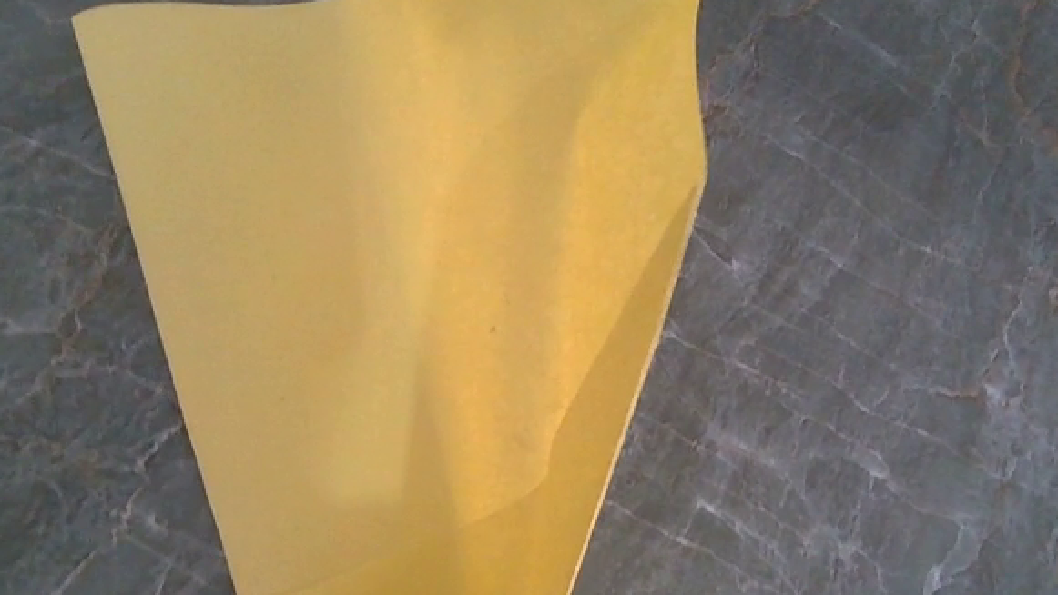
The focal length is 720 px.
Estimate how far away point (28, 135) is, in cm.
11.3
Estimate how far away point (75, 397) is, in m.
0.10
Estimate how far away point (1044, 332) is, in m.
0.15
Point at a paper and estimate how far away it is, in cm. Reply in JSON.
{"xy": [412, 190], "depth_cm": 12.2}
